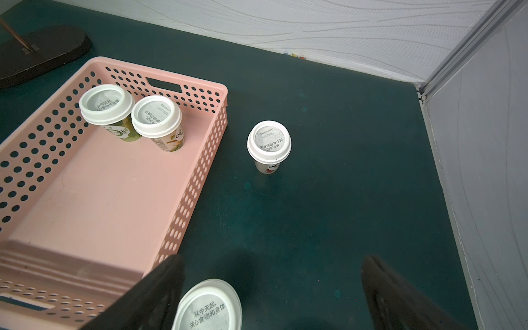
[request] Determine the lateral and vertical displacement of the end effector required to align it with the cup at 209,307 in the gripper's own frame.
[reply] 0.065 meters to the left and 0.133 meters down
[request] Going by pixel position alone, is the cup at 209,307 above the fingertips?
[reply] no
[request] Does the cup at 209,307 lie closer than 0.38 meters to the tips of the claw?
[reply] yes
